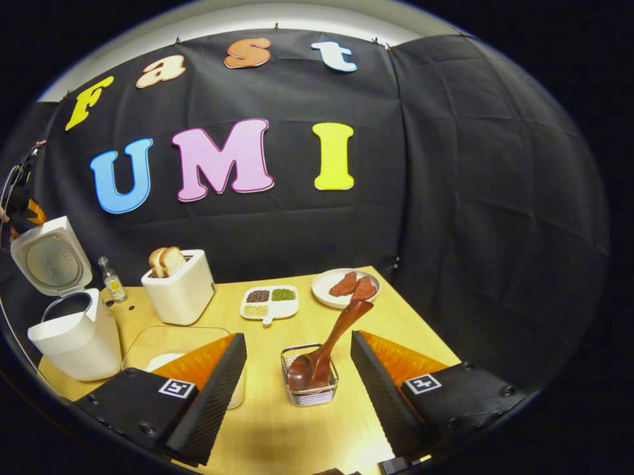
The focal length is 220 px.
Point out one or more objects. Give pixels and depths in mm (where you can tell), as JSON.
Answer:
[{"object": "wooden spoon", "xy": [327, 346], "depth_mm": 266}, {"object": "chopstick holder", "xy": [309, 386], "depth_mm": 219}, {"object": "table", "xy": [268, 422]}]

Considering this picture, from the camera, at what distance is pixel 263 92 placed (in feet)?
2.032

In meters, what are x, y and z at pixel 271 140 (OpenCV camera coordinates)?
(-0.156, -0.406, 0.687)

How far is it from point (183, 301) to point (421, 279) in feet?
3.089

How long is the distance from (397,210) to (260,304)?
0.745 meters

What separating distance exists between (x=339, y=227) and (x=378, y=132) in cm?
51.8

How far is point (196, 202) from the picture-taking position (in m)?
0.665

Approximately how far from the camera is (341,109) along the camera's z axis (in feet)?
2.394

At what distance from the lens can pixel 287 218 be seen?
783mm

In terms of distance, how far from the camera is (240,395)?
0.819ft

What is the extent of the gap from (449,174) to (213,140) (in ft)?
3.050

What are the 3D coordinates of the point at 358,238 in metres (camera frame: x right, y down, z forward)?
(0.181, 0.004, 0.899)

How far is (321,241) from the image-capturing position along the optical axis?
0.848 m

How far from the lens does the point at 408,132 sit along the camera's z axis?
2.723 ft

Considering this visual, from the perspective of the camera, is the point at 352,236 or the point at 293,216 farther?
the point at 352,236

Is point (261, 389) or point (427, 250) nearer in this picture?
point (261, 389)

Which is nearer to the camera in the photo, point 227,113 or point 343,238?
point 227,113

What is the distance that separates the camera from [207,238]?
712 mm
